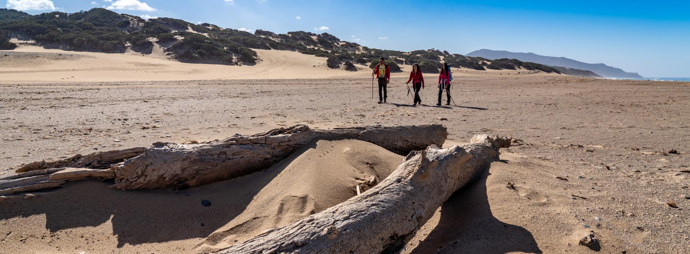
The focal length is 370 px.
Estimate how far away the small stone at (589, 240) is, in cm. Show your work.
Endpoints: (578, 243), (594, 233)
Actual span ≈ 14.7 cm
Apparent span = sqrt((594 - 578)^2 + (243 - 233)^2) = 19 px
Depth = focal length * actual span / apparent span = 370 * 14.7 / 19 = 286.3 cm
